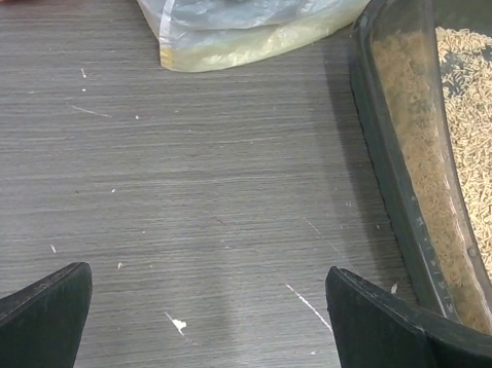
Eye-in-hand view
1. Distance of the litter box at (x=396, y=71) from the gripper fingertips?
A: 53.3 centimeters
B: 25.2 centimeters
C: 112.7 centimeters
B: 25.2 centimeters
